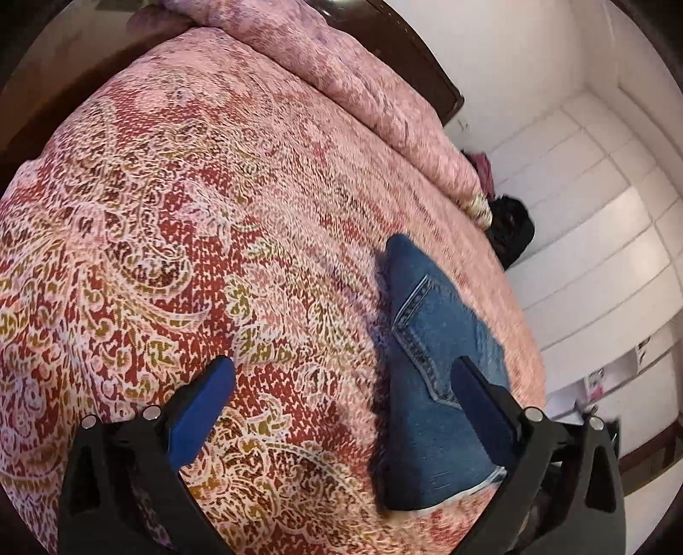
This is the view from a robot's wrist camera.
Q: Is the distance from the camera to the spot at (556, 296) greater than the distance to the spot at (266, 275)? Answer yes or no.
A: yes
Q: Is the distance from the camera to the spot at (148, 241) greater than the distance to the spot at (494, 194)? Answer yes or no.
A: no
Q: Is the distance from the camera to the spot at (174, 386) greater than the distance to the spot at (214, 121)? Answer yes or no.
A: no
